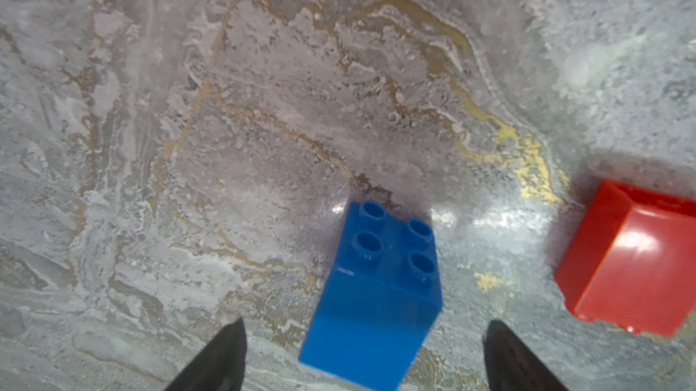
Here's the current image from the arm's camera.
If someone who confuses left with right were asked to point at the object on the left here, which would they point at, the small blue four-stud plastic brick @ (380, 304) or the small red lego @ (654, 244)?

The small red lego

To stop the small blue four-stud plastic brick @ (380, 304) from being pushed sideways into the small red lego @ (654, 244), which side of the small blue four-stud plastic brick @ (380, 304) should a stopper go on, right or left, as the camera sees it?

Right

